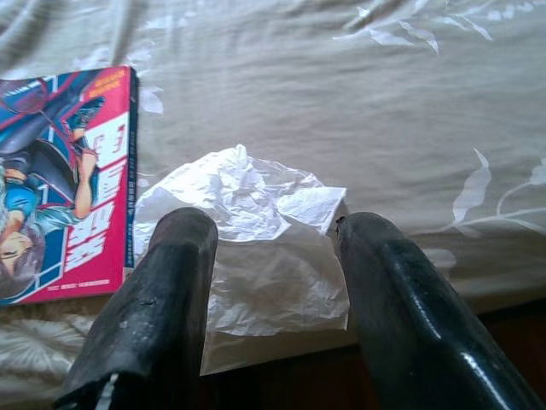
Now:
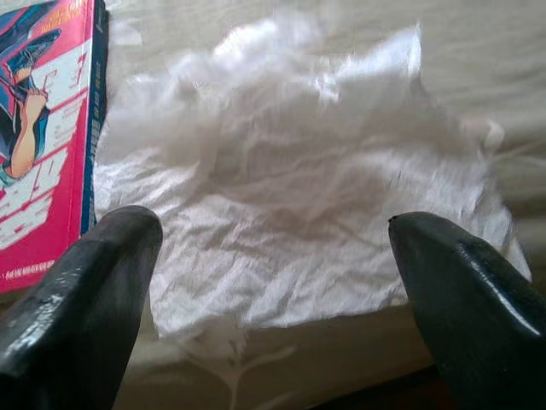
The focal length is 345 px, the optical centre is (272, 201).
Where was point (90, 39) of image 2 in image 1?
[127, 112]
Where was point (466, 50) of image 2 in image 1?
[387, 155]
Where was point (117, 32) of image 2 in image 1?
[145, 99]
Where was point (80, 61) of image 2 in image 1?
[120, 131]
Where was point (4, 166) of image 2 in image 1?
[71, 209]
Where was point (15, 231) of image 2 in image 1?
[82, 256]
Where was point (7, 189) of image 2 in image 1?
[74, 226]
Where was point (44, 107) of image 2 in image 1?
[96, 165]
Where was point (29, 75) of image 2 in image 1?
[83, 135]
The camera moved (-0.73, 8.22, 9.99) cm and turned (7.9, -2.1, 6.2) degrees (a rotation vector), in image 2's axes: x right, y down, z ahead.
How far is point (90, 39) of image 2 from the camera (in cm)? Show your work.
Same point in image 1: (127, 112)
Lens distortion: small
Corrected for the turn = (127, 112) rotated by (-7.9, 2.1, -6.2) degrees = (139, 177)
Shift in y = 177 - 39 = 138 px
Pixels from centre = 177 - 201 = -24 px
Depth = (focal length * move down - pixels from centre * move ahead) / shift = (345 * 8.22 - (-24) * 9.99) / 138 = (2835.9 - (-239.76)) / 138 = 3075.66 / 138 = 22.3 cm
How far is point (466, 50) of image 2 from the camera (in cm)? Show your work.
Same point in image 1: (387, 155)
Lens distortion: small
Corrected for the turn = (387, 155) rotated by (-7.9, 2.1, -6.2) degrees = (397, 190)
Shift in y = 190 - 50 = 140 px
Pixels from centre = 190 - 201 = -11 px
Depth = (focal length * move down - pixels from centre * move ahead) / shift = (345 * 8.22 - (-11) * 9.99) / 140 = (2835.9 - (-109.89)) / 140 = 2945.79 / 140 = 21.0 cm
